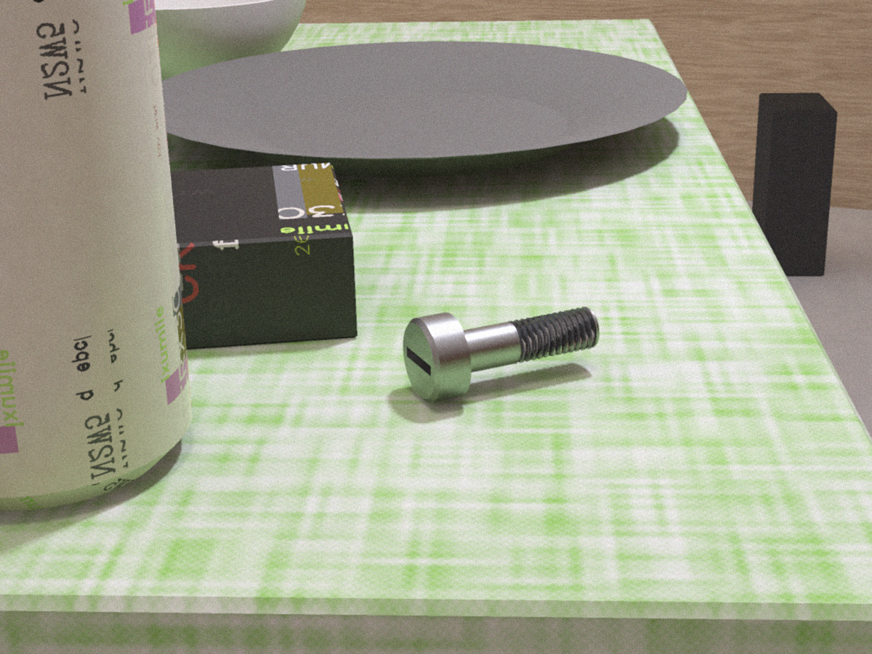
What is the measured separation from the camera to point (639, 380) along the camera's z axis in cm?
32.3

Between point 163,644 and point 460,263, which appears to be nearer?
point 163,644

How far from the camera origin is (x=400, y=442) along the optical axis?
11.64 inches

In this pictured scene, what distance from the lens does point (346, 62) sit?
0.62 meters

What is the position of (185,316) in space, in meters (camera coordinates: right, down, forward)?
(-0.060, -0.003, 0.342)

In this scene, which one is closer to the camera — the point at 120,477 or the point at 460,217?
the point at 120,477

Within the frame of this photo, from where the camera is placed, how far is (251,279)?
341 millimetres

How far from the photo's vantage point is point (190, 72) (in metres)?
0.58

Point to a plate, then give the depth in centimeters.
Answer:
(417,105), 57.7 centimeters

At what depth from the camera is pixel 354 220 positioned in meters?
0.44

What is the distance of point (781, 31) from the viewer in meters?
3.13

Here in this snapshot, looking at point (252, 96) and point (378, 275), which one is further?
point (252, 96)

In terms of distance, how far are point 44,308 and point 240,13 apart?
14.77 inches

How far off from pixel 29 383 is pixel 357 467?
0.07 m

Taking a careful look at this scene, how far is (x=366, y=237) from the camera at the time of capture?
42.6 centimetres

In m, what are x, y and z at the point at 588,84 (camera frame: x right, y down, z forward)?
(0.061, -0.098, 0.573)

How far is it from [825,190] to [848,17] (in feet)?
1.82

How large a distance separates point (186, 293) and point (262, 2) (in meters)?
0.30
